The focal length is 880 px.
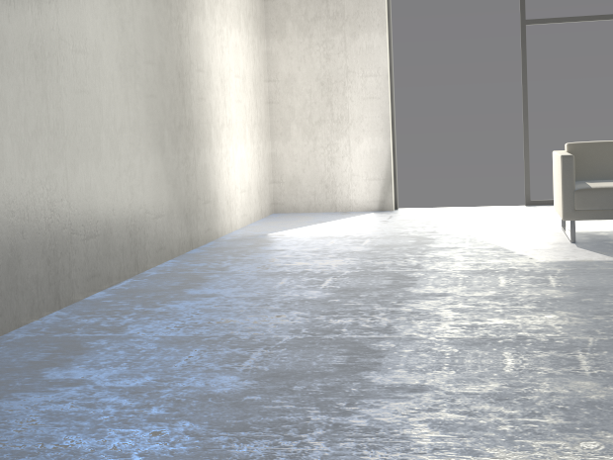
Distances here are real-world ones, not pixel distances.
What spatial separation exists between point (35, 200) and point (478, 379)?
91.8 inches

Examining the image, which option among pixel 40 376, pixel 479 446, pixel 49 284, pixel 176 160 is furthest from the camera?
pixel 176 160

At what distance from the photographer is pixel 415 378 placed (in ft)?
9.81

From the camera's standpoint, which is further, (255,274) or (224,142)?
(224,142)

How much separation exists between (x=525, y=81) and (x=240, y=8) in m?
2.77

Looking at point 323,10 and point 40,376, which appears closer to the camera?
point 40,376

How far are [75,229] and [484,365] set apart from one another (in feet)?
7.92

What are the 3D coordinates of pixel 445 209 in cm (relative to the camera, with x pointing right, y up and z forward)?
(134, 20, 842)

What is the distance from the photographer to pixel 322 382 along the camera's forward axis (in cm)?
299

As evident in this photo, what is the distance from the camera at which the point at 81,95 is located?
467 centimetres

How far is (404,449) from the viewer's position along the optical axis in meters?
2.36

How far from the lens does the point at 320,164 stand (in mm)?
8569

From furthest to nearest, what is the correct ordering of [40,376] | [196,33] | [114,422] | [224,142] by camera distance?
[224,142] > [196,33] > [40,376] > [114,422]

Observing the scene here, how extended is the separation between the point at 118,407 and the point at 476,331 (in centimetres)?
150

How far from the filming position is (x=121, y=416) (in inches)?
108

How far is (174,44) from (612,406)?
4.29m

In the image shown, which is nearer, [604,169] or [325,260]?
[325,260]

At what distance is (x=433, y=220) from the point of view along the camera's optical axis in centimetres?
756

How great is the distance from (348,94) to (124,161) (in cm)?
366

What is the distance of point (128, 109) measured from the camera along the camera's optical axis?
5268mm

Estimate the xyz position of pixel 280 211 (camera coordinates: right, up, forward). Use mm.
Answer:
(-260, 189, 8713)

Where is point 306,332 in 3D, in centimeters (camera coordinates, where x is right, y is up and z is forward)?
(0, -43, 371)

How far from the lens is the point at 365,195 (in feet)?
28.0
